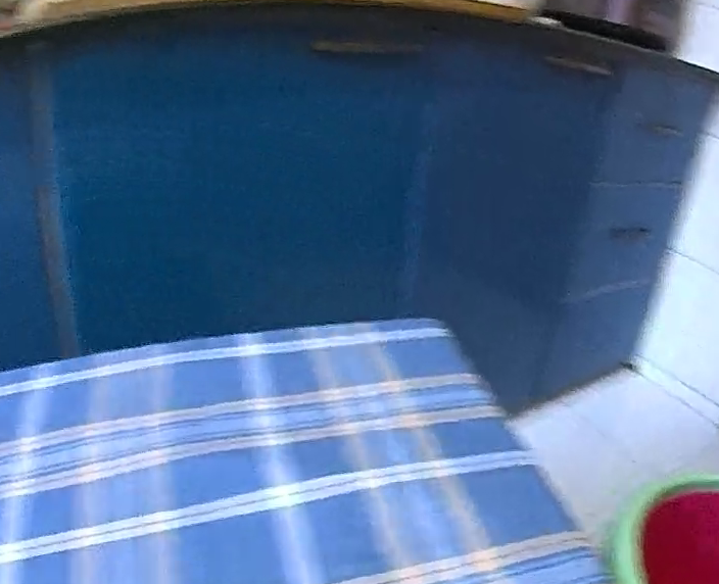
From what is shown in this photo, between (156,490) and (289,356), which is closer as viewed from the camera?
(156,490)

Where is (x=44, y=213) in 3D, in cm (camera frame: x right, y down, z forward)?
(-31.8, -9.8, 58.4)

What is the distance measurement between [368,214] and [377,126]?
0.12m

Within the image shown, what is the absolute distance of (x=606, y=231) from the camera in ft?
3.84

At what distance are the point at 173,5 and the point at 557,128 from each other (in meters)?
0.63

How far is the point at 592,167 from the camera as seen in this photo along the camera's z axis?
106.0 cm

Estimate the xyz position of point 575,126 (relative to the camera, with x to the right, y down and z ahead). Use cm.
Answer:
(33.9, -29.1, 98.5)

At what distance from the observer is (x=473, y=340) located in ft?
3.52

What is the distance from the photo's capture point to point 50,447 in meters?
0.35

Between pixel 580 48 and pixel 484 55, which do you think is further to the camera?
pixel 580 48

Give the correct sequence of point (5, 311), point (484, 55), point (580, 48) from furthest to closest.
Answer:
point (580, 48) > point (484, 55) > point (5, 311)

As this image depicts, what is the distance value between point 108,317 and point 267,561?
472 millimetres

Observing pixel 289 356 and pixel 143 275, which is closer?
pixel 289 356

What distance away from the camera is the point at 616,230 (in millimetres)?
1187

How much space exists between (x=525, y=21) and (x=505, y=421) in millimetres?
647

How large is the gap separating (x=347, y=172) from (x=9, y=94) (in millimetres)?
418

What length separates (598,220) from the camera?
113.7 cm

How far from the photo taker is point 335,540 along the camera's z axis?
0.29 metres

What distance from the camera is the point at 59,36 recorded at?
52.2 centimetres

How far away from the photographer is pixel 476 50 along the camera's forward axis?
2.647ft

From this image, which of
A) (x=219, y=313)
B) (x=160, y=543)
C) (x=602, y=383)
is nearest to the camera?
(x=160, y=543)

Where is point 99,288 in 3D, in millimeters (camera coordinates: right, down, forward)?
(-283, -19, 652)

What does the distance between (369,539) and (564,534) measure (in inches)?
4.07
